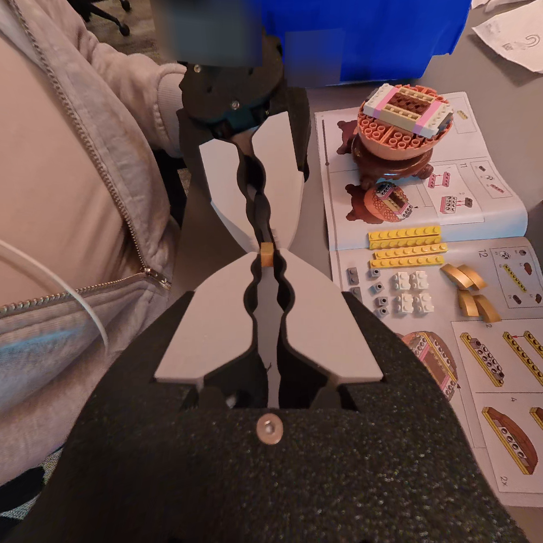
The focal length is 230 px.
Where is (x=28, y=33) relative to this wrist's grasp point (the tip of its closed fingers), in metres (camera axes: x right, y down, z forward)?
(-0.153, -0.141, 0.002)

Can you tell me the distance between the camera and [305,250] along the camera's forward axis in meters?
0.237

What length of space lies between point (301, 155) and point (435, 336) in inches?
7.23

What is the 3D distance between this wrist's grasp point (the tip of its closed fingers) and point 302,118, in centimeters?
8.8

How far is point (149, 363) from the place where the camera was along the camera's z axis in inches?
2.63

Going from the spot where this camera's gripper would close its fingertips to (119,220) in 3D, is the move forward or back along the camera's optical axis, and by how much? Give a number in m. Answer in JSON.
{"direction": "forward", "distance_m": 0.063}

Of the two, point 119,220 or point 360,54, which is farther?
point 360,54

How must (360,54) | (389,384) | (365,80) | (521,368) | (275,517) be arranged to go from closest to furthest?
(275,517) < (389,384) < (521,368) < (360,54) < (365,80)

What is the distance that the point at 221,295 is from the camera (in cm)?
9.2

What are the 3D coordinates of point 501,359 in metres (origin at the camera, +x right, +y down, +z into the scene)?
(0.184, 0.071, 0.182)

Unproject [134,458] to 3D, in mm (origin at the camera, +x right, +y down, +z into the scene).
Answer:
(-27, 37, 45)

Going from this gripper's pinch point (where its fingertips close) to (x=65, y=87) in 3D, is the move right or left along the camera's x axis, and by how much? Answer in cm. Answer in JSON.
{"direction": "left", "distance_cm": 14.4}

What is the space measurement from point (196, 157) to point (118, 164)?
93 millimetres

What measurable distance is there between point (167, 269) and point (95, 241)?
7.4 centimetres

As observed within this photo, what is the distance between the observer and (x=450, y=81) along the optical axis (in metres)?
0.282

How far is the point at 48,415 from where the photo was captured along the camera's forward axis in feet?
0.528

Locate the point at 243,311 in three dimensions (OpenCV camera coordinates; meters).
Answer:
(-0.011, 0.015, 0.084)

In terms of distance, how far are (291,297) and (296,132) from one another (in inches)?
4.33

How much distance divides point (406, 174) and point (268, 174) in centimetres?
16.1

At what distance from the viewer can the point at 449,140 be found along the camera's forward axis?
0.255 meters

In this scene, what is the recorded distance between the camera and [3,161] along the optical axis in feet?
0.445

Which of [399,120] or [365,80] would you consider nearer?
[399,120]

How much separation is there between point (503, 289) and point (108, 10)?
3162 mm

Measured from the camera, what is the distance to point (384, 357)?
0.225 ft

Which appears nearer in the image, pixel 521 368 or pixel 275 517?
pixel 275 517

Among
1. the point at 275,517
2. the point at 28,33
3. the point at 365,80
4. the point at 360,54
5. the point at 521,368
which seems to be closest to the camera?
the point at 275,517

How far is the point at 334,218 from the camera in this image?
9.41 inches
